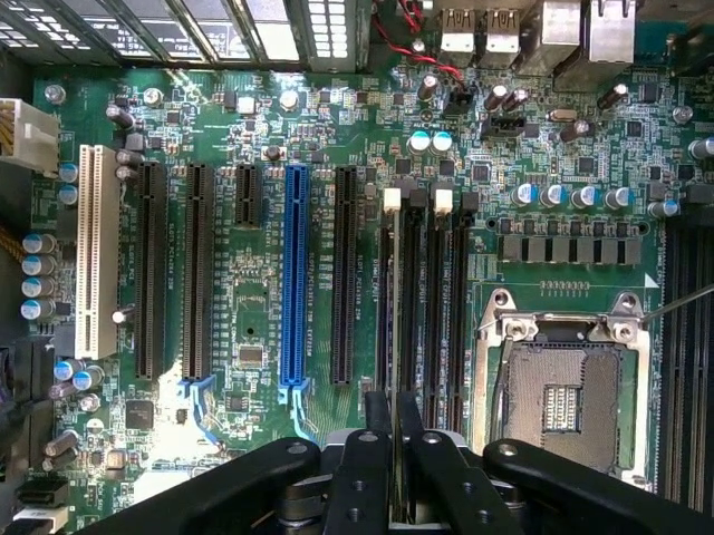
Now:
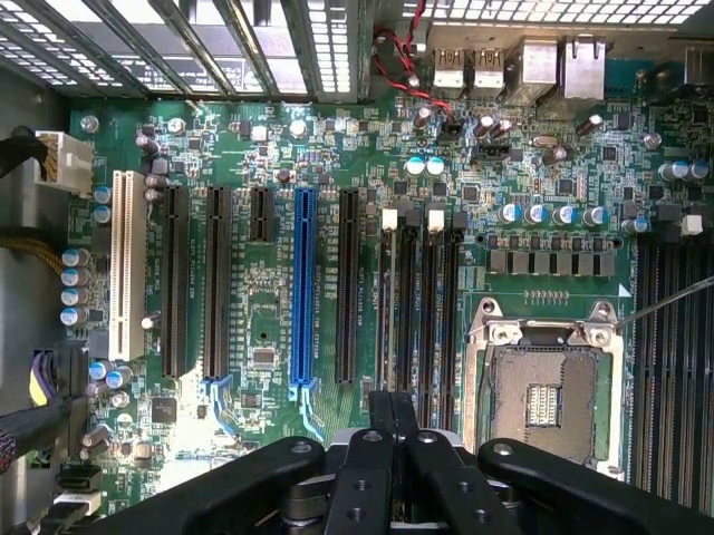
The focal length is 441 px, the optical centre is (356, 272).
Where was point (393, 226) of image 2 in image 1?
[396, 207]
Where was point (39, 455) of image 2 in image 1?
out of view
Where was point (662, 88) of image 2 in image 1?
[693, 56]
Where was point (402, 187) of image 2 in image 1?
[405, 166]
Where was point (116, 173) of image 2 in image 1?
[83, 147]
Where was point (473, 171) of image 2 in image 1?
[484, 148]
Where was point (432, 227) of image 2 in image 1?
[439, 209]
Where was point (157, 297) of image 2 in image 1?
[132, 288]
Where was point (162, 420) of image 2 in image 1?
[137, 426]
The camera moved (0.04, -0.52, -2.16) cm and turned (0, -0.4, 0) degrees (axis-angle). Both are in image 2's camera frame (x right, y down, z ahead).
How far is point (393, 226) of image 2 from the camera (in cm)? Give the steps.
In image 1: (396, 207)
Lens distortion: small
Corrected for the turn = (396, 207) rotated by (0, 0.4, 0) degrees = (399, 207)
Parallax in y = 207 - 226 = -19 px
Pixels from centre = 207 - 272 = -65 px
Depth = (focal length · move down - pixels from centre · move ahead) / parallax = (441 · (-0.52) - (-65) · (-2.16)) / (-19) = (-229.32 - 140.4) / (-19) = -369.72 / (-19) = 19.5 cm
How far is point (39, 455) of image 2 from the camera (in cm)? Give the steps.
In image 1: out of view, so can't triangulate
Estimated depth ≈ 18.0 cm
